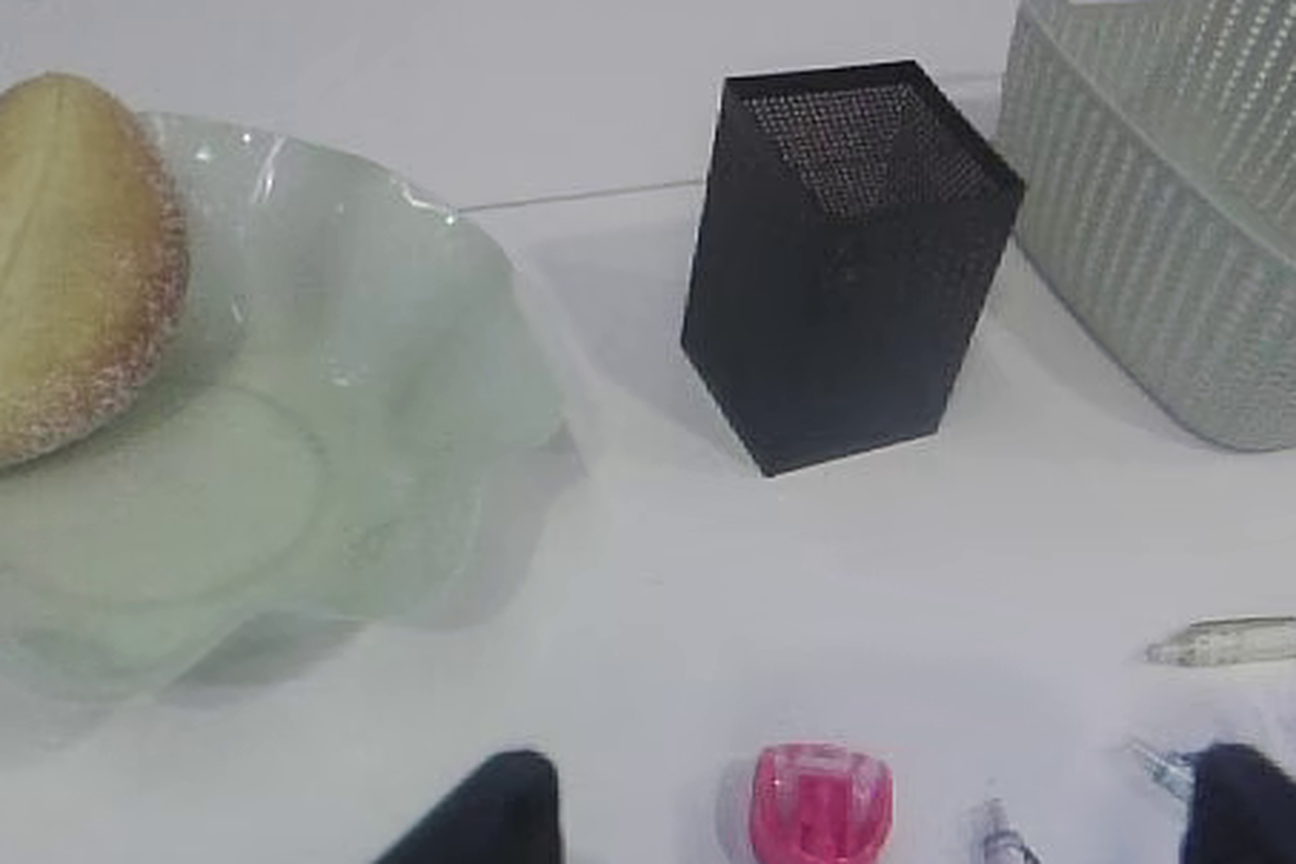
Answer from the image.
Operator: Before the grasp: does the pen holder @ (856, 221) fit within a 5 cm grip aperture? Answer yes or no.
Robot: no
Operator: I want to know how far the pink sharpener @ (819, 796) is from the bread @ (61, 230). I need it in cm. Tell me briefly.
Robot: A string stretched from the pink sharpener @ (819, 796) to the bread @ (61, 230) would measure 25.2 cm.
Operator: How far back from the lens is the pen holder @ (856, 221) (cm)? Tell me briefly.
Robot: In this image, the depth of the pen holder @ (856, 221) is roughly 39.9 cm.
